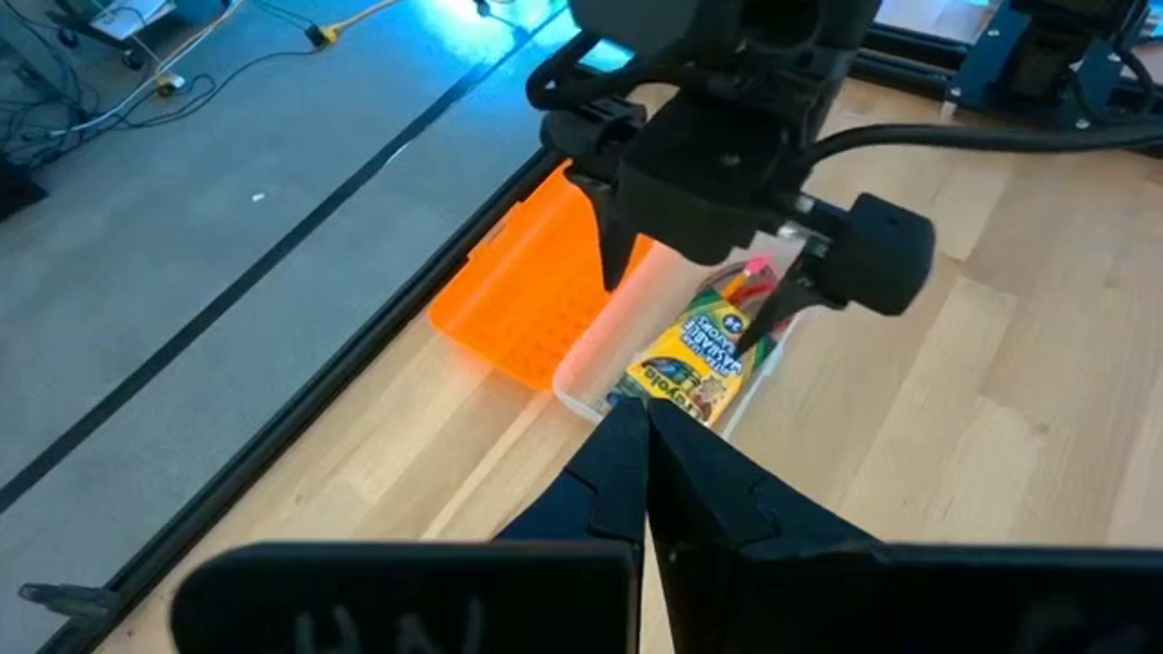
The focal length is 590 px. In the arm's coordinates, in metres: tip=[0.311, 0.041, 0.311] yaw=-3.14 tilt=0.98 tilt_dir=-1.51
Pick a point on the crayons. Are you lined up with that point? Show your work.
Crayons: at (700, 355)
Going straight down, the gripper lands: below the picture
Error right in the picture: about 0.048 m
Error up in the picture: about 0.190 m
Picture right, in the arm's axes = (cos(yaw), sin(yaw)) = (cos(-3.14), sin(-3.14)) = (-1.000, -0.002)
Picture up, in the arm's axes = (-sin(yaw), cos(yaw)) = (0.002, -1.000)
Move = error right * picture right + error up * picture up = 0.048 * (-1.000, -0.002) + 0.190 * (0.002, -1.000) = (-0.048, -0.190) m
Target = tip + move = (0.311, 0.041) + (-0.048, -0.190) = (0.263, -0.149) m
Length of the move = sqrt((-0.048)^2 + (-0.190)^2) = 0.196 m
Lined up (within 0.02 m)? 0.196 >= 0.02, so no
